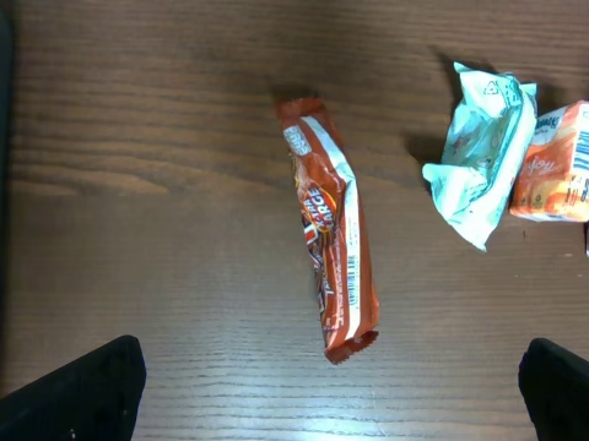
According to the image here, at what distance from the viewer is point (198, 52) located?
285 millimetres

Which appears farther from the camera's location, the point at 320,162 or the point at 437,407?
the point at 437,407

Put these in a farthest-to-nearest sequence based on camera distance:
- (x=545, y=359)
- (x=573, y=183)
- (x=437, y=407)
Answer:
(x=437, y=407) → (x=573, y=183) → (x=545, y=359)

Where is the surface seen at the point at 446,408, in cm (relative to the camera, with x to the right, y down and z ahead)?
(11.0, 13.6, 27.8)

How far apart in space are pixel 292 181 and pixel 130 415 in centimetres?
20.1

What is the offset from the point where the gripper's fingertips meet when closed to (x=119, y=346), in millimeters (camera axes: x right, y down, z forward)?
(-48, -5, 1)

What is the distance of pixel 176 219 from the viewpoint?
0.922 ft

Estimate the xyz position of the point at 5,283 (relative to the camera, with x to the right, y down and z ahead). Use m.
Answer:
(-0.191, 0.042, 0.279)

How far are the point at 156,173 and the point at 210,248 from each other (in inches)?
2.49

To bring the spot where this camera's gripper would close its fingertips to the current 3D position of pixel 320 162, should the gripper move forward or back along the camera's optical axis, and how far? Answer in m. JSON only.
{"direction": "forward", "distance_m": 0.156}

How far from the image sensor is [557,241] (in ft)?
0.92

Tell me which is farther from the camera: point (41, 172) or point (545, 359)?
point (41, 172)

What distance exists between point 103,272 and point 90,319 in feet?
0.11

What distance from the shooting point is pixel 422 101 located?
0.933 feet

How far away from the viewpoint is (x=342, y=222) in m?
0.25

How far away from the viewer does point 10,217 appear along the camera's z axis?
0.28 metres

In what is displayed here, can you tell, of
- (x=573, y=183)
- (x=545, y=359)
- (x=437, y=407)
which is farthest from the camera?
(x=437, y=407)

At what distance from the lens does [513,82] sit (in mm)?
240

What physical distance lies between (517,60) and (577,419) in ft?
0.95

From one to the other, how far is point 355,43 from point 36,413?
0.929ft

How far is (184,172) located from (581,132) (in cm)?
25.7

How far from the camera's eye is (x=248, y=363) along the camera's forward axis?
0.28m

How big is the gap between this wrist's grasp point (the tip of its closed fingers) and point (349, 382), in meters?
0.20

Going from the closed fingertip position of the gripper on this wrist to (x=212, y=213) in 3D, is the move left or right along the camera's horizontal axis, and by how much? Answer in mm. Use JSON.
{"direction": "left", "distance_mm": 63}

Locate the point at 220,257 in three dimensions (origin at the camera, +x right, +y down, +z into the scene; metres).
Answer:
(-0.050, 0.026, 0.280)

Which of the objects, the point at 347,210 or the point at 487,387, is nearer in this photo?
the point at 347,210

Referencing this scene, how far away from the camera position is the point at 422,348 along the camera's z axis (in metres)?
0.28
